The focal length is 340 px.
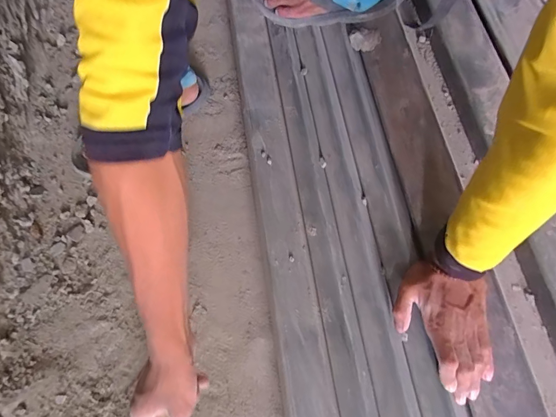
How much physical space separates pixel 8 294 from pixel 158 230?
38.5cm

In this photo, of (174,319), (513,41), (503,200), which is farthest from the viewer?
(513,41)

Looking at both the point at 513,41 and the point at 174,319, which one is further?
the point at 513,41

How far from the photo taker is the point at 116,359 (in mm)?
508

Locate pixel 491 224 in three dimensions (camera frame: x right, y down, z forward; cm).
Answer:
(20.7, 1.6, 33.2)

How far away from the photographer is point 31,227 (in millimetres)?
567

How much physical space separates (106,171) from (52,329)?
0.374m

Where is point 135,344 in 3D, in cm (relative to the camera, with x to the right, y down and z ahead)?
(-21.5, 20.5, 51.7)

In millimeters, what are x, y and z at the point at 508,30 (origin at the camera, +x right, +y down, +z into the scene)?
(401, -309, 597)

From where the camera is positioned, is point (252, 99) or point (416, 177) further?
point (252, 99)

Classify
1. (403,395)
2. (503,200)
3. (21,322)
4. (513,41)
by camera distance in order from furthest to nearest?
1. (513,41)
2. (21,322)
3. (403,395)
4. (503,200)

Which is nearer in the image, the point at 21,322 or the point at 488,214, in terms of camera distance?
the point at 488,214

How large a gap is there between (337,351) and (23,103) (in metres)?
0.668

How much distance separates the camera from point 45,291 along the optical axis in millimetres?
533

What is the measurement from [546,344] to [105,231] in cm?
66.7

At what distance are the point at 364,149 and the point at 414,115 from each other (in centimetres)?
9.9

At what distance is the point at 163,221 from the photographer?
315mm

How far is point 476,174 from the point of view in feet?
1.139

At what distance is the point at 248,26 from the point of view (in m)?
0.637

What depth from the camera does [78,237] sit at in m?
0.567

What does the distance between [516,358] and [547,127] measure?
0.306 meters

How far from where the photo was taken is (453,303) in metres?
0.423

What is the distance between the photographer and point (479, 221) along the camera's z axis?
0.344 m
